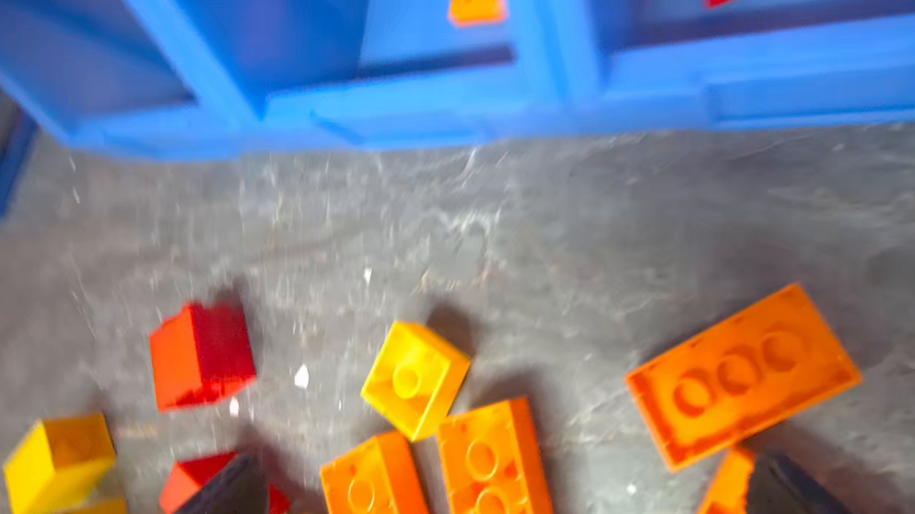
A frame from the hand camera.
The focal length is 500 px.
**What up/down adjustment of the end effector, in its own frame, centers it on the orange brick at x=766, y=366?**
29 mm down

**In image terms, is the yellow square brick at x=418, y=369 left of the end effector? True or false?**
True

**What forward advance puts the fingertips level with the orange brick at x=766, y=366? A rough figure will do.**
58 mm

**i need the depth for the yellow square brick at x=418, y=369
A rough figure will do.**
203 mm

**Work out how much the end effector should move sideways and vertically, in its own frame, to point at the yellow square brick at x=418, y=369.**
32 mm left, then 61 mm down

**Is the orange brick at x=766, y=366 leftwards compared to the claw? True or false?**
False

